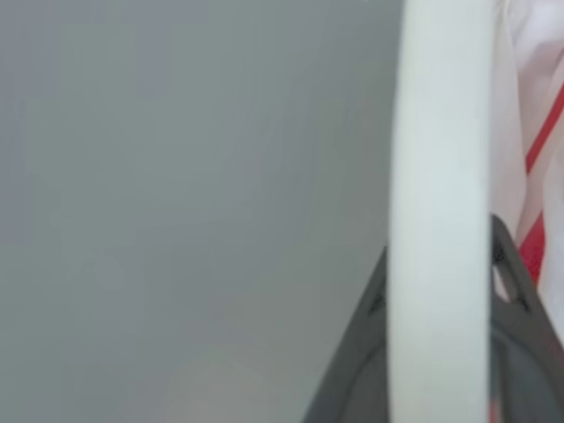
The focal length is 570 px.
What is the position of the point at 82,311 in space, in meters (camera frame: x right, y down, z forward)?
(-0.070, 0.036, 0.231)

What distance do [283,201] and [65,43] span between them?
10.4 cm

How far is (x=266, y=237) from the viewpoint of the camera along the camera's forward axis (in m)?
0.22

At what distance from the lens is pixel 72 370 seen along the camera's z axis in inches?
9.06

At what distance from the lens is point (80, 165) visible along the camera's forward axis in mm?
236

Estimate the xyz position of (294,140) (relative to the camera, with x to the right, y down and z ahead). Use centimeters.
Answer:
(0.5, -2.8, 22.4)

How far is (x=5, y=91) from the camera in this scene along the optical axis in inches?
9.59

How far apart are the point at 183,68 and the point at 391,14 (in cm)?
8.4

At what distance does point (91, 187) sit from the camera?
23.5 centimetres

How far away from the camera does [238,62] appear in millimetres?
230

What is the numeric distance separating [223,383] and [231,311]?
0.086 ft

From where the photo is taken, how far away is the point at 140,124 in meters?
0.23

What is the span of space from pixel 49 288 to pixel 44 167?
0.04 m

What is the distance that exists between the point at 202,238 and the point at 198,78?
2.44 inches

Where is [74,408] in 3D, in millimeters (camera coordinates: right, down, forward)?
(-73, 71, 229)

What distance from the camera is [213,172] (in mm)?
228

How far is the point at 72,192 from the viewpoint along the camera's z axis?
9.28 inches

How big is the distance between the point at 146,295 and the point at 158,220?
0.092 feet
